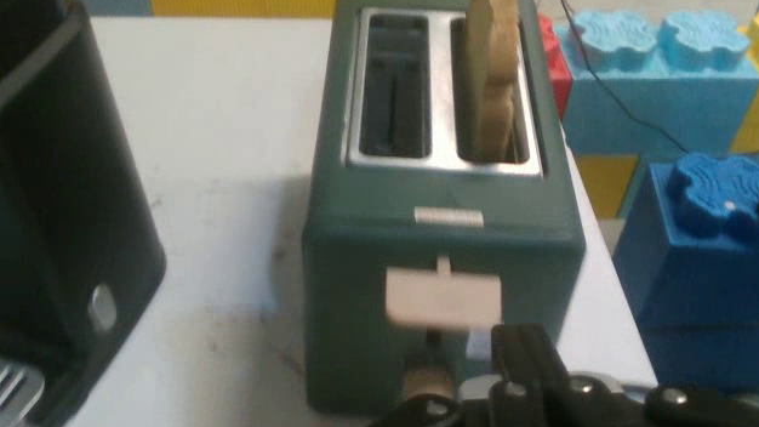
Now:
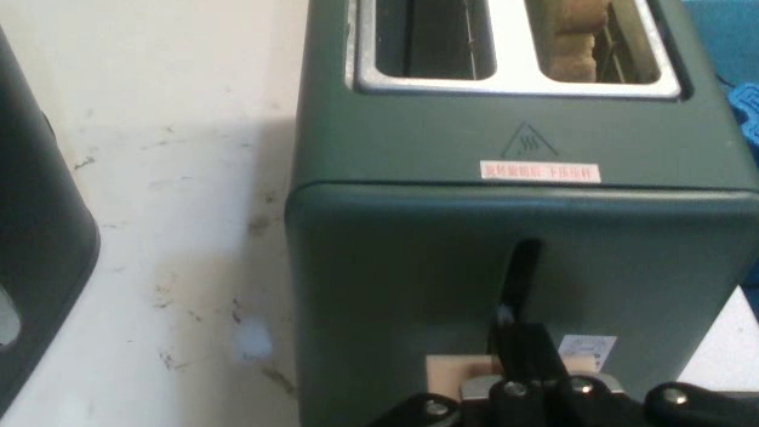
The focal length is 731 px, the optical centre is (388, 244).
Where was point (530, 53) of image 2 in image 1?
[454, 145]
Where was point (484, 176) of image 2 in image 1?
[416, 218]
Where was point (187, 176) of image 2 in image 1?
[229, 217]
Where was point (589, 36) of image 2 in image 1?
[493, 135]
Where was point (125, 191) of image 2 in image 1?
[184, 226]
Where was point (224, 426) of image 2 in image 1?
[253, 391]
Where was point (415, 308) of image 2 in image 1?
[378, 298]
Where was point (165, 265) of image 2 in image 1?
[212, 280]
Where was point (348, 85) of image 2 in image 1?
[342, 161]
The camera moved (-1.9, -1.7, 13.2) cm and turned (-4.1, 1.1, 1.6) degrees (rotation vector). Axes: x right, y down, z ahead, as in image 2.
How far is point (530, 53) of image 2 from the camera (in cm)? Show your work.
Same point in image 1: (454, 145)
Lens distortion: small
Without the rotation = (454, 145) rotated by (4.1, -1.1, -1.6) degrees = (437, 90)
Parallax in x = 437 − 530 = -93 px
Pixels from centre = 437 − 388 = 49 px
Depth = (focal length × move right − pixels from centre × move ahead) / parallax = (731 × (-1.9) − 49 × 13.2) / (-93) = (-1388.9 − 646.8) / (-93) = -2035.7 / (-93) = 21.9 cm
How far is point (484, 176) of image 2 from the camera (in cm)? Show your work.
Same point in image 1: (416, 218)
Lens distortion: small
Without the rotation = (416, 218) rotated by (4.1, -1.1, -1.6) degrees = (401, 165)
Parallax in x = 401 − 484 = -83 px
Pixels from centre = 401 − 388 = 13 px
Depth = (focal length × move right − pixels from centre × move ahead) / parallax = (731 × (-1.9) − 13 × 13.2) / (-83) = (-1388.9 − 171.6) / (-83) = -1560.5 / (-83) = 18.8 cm
